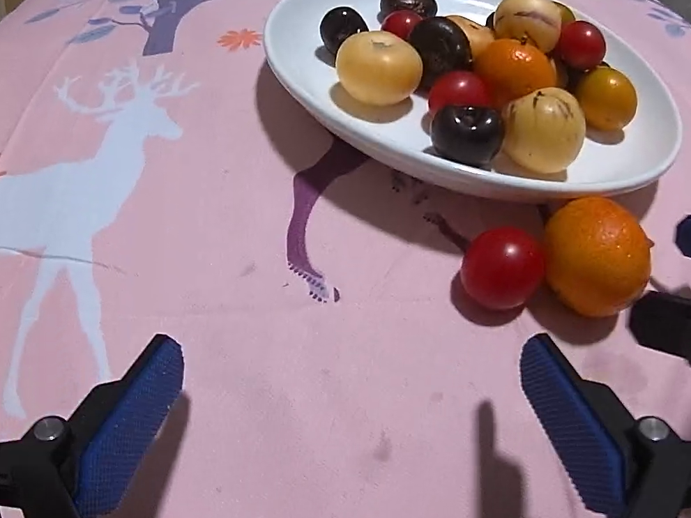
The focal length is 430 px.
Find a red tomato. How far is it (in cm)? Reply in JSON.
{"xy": [502, 266], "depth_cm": 14.0}
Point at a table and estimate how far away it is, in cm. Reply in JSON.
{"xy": [231, 252], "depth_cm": 16.9}
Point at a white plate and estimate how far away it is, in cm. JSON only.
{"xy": [650, 111], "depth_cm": 21.7}
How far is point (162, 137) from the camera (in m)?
0.210
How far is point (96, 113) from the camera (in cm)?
22.2
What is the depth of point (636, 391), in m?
0.132
